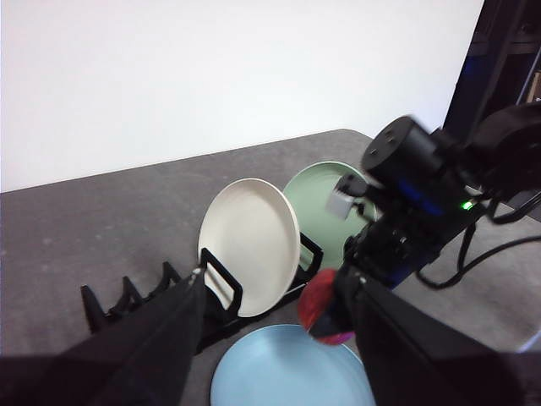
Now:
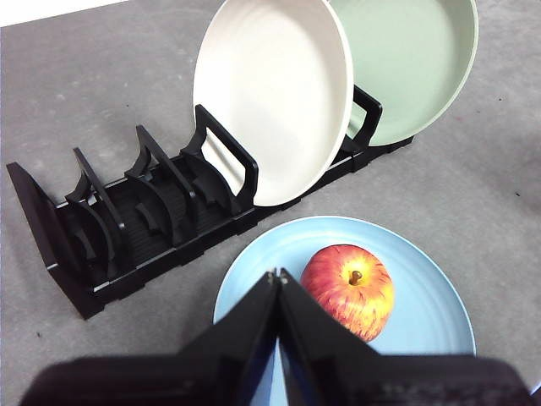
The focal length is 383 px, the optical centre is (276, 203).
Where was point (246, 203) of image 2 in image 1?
[233, 315]
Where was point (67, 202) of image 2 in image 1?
[109, 313]
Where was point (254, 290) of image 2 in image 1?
on the gripper
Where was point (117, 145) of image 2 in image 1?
[140, 274]
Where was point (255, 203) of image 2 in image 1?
[239, 315]
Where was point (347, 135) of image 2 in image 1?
[301, 268]
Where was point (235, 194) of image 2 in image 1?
[225, 308]
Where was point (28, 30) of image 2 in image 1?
[72, 186]
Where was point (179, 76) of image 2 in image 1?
[185, 223]
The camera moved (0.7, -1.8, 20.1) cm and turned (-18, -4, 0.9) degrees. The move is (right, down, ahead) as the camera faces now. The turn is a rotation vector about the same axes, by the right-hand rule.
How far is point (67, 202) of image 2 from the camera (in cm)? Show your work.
Same point in image 1: (109, 313)
Lens distortion: small
Without the rotation = (109, 313) rotated by (18, 4, -0.9) degrees = (146, 191)
Shift in x = 146 − 67 = 79 px
Pixels from centre = 146 − 276 = -130 px
Depth = (focal length × move right − pixels from centre × move ahead) / shift = (383 × 0.7 − (-130) × 20.1) / 79 = (268.1 − (-2613)) / 79 = 2881.1 / 79 = 36.5 cm
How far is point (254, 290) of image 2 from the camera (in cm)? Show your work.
Same point in image 1: it moves with the camera, so can't triangulate
Depth ≈ 11.0 cm
